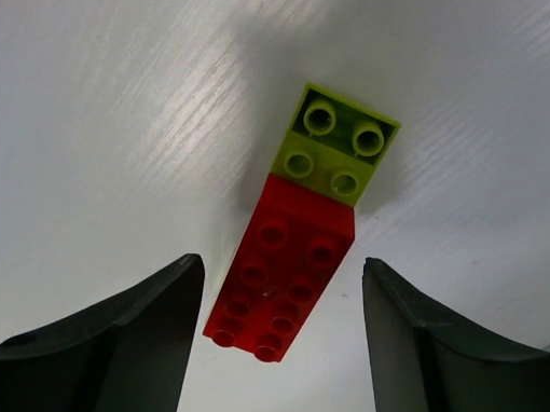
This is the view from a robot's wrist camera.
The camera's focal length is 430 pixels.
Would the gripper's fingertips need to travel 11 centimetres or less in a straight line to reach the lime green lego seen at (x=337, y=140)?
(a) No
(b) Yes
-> (b)
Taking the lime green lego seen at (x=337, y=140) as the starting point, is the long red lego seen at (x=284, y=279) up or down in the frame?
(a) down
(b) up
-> (a)
